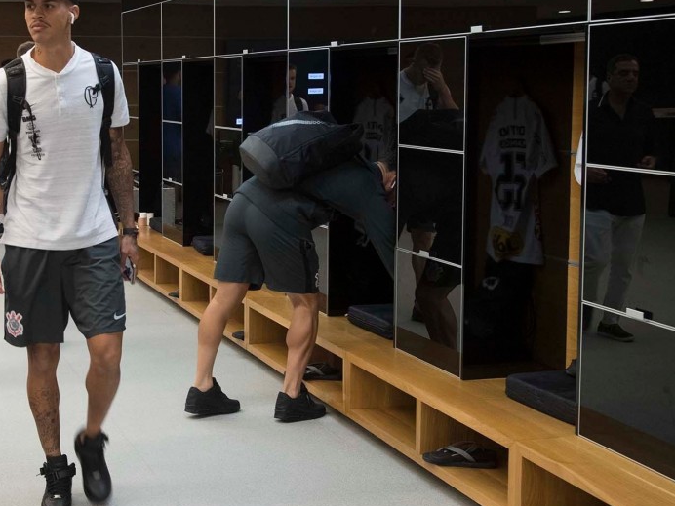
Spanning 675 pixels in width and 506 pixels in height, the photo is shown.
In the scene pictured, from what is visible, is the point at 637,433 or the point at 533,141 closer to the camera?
the point at 637,433

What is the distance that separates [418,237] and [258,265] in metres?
0.77

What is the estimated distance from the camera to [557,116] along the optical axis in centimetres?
424

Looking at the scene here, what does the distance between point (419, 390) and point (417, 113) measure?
1.14 meters

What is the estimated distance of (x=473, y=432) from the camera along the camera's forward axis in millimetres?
4141

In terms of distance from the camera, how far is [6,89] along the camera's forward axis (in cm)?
339

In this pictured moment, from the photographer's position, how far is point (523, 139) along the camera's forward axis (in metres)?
4.21

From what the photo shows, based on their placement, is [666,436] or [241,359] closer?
[666,436]

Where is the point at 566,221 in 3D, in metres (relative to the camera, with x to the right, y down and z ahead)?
(0.89, -0.12, 4.27)

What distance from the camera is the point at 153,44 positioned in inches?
338

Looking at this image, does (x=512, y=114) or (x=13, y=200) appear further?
(x=512, y=114)

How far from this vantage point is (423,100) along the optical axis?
14.3 feet

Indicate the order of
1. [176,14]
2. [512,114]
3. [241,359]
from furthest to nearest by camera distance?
1. [176,14]
2. [241,359]
3. [512,114]

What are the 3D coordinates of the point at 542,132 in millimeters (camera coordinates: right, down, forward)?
(790, -466, 4240)

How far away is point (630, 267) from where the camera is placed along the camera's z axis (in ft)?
10.6

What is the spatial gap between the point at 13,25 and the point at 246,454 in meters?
12.4

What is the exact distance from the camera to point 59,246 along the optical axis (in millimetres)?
3445

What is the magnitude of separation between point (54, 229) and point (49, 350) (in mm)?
418

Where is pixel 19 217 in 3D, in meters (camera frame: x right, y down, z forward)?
(-1.02, -0.11, 3.46)

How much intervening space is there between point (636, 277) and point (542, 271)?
1.16 metres

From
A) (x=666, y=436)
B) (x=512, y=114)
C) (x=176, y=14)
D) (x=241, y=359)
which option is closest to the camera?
(x=666, y=436)

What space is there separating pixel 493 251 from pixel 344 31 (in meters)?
1.48

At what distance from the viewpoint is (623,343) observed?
3.25 metres
